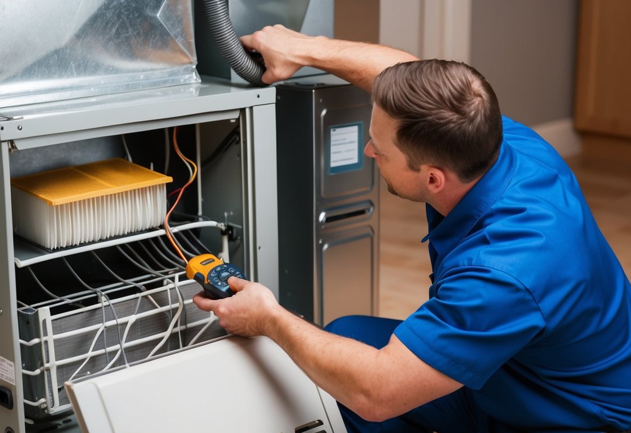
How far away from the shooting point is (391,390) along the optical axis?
123 cm

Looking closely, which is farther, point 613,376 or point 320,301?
point 320,301

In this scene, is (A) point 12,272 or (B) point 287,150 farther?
(B) point 287,150

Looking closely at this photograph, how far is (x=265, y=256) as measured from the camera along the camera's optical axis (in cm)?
162

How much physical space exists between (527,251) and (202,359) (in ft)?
1.59

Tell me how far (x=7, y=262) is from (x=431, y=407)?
764 millimetres

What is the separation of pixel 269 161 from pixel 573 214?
0.52 metres

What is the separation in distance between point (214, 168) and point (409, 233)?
1658 millimetres

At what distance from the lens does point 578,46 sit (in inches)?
161

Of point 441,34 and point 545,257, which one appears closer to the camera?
point 545,257

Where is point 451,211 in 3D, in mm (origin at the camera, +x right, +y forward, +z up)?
(198, 1362, 8)

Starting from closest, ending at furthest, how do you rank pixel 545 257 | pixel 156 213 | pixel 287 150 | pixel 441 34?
pixel 545 257 → pixel 156 213 → pixel 287 150 → pixel 441 34

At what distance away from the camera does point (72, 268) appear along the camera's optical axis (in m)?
1.64

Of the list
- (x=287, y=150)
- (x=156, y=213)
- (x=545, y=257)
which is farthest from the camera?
(x=287, y=150)

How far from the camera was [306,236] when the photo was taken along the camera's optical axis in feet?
5.90

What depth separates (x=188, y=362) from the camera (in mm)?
1332

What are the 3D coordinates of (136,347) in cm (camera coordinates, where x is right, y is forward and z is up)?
(-28, 149, -21)

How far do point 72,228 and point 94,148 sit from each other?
321mm

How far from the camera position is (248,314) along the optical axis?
4.46ft

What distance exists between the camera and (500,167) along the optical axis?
4.38ft

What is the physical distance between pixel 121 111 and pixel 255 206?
12.6 inches

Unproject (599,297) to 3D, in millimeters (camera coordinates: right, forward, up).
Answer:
(398, 1307, -114)

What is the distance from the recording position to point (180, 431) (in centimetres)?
130
